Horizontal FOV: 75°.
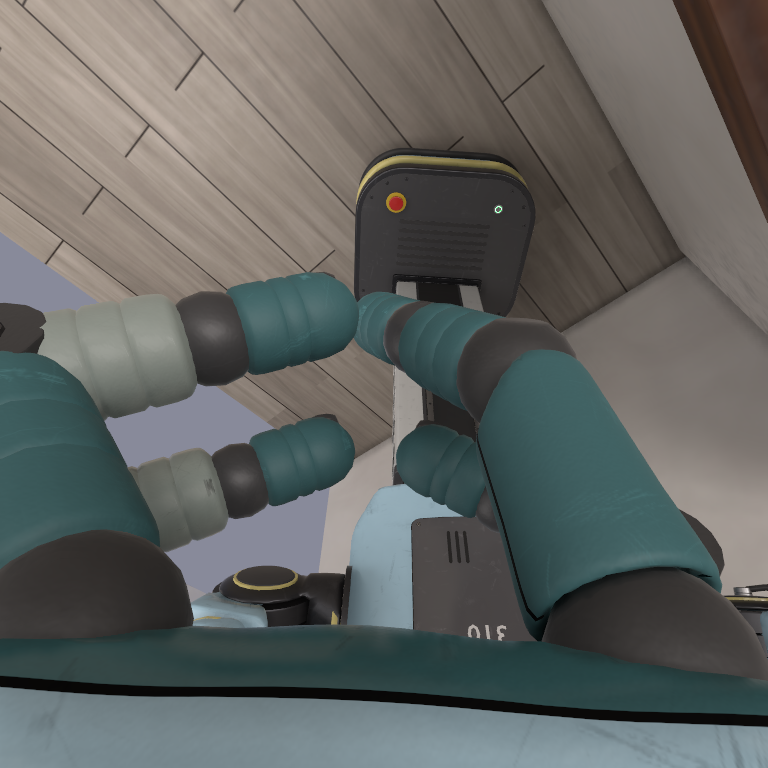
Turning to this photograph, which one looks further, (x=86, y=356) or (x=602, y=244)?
(x=602, y=244)

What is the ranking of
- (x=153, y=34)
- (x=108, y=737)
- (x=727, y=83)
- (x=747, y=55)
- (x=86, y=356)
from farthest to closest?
(x=153, y=34), (x=727, y=83), (x=747, y=55), (x=86, y=356), (x=108, y=737)

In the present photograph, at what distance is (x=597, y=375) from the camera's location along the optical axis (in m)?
1.470

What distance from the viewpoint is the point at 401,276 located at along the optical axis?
1302mm

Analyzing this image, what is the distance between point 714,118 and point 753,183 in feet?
0.565

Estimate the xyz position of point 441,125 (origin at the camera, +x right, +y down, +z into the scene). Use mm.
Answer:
(149, -671, 1305)

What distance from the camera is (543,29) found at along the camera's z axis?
1.172 metres

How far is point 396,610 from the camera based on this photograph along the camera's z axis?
1.491 ft

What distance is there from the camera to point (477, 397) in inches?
3.04

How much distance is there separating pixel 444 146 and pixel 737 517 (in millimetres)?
1100

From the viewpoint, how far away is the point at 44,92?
1.276m

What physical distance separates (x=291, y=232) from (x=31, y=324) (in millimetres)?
1510

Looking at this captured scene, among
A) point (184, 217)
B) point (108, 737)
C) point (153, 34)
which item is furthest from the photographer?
point (184, 217)

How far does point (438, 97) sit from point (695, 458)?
41.67 inches

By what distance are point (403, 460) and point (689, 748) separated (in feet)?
0.271

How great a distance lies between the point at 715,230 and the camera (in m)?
0.997

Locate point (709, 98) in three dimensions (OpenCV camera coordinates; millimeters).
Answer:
(409, -359, 632)

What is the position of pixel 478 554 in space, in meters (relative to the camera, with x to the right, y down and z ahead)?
(0.091, 0.165, 0.486)

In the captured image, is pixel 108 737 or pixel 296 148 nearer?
pixel 108 737

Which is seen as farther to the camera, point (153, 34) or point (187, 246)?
point (187, 246)

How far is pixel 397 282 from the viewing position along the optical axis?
1.297 metres

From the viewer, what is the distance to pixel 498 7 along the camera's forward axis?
1148mm

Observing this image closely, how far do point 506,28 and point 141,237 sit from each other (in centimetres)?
114.2
